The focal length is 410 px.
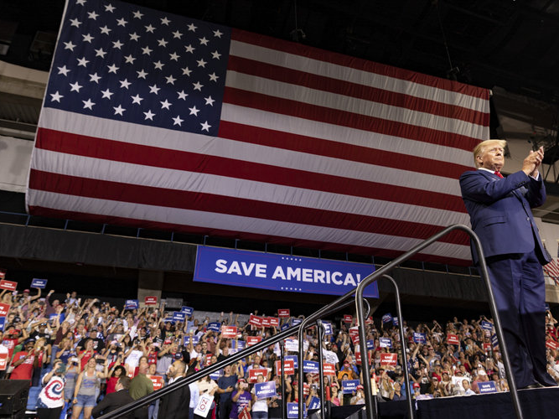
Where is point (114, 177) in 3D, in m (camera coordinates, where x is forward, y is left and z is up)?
(6.47, 2.60, 0.51)

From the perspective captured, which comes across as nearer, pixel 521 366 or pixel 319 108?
pixel 521 366

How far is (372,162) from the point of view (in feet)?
24.1

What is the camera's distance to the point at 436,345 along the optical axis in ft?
31.2

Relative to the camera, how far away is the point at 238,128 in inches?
267

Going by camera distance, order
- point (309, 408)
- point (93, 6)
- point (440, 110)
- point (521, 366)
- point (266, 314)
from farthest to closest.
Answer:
point (266, 314)
point (440, 110)
point (93, 6)
point (309, 408)
point (521, 366)

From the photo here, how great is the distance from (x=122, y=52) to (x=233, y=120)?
2005 millimetres

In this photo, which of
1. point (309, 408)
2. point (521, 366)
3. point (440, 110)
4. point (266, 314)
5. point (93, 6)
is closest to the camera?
point (521, 366)

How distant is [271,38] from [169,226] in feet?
12.6

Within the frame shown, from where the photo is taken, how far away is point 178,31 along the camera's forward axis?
6.88m

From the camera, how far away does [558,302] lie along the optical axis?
43.9 ft

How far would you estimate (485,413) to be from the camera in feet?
5.33

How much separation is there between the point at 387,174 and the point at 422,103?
62.6 inches

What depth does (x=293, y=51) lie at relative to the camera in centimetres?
730

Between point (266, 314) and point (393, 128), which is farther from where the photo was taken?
point (266, 314)

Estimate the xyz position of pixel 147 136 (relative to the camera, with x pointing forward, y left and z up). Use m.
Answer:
(6.39, 2.06, 1.14)

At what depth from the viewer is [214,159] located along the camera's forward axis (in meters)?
6.73

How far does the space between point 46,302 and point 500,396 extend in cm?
905

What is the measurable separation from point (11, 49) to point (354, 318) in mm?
11724

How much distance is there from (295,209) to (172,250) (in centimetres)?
346

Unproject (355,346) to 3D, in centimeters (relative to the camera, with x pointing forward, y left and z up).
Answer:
(844, -157, -282)

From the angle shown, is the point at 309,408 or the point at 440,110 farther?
the point at 440,110

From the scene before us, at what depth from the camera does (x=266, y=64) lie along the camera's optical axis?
7.10m
